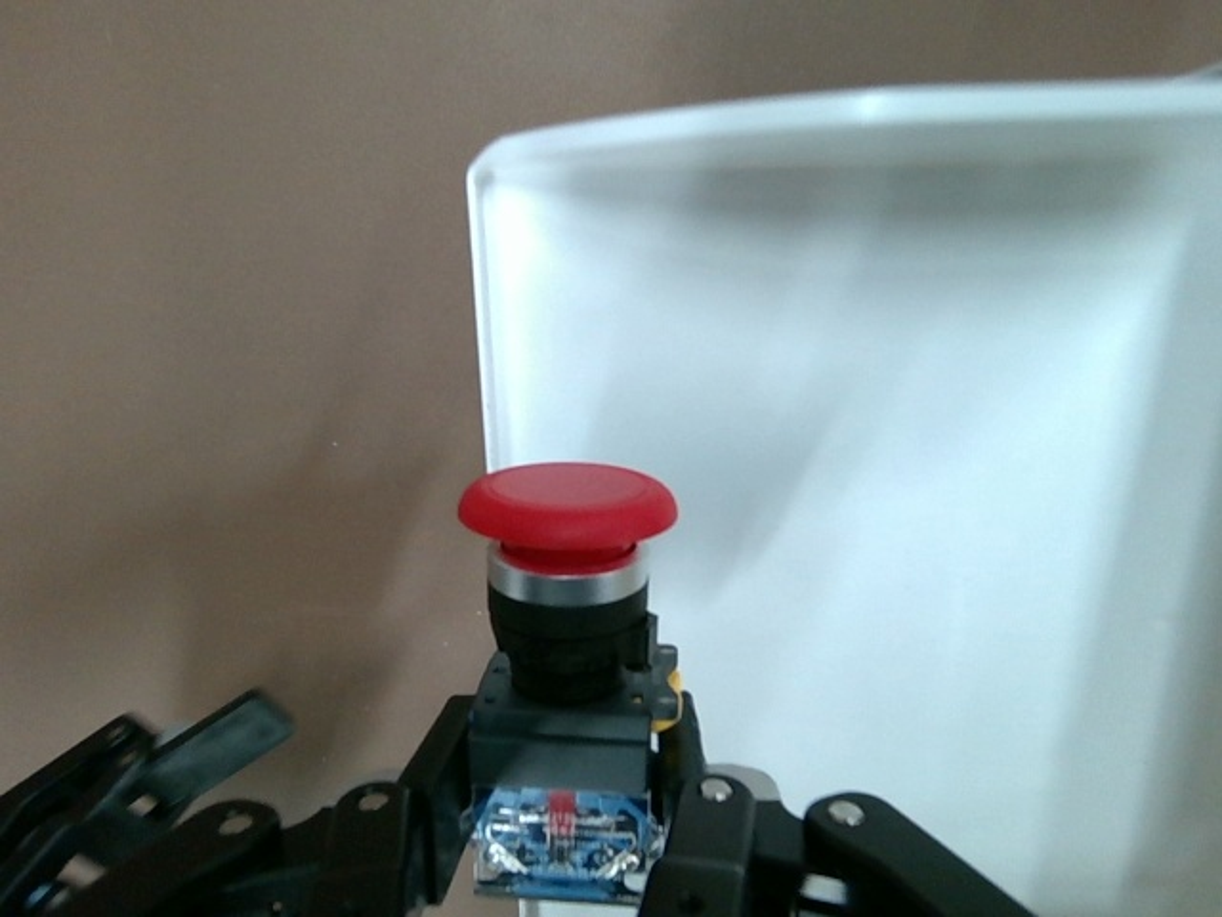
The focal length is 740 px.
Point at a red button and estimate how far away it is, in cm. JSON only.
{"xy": [562, 516], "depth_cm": 12.3}
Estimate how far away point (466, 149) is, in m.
0.310
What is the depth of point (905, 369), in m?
0.239
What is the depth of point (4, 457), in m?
0.348
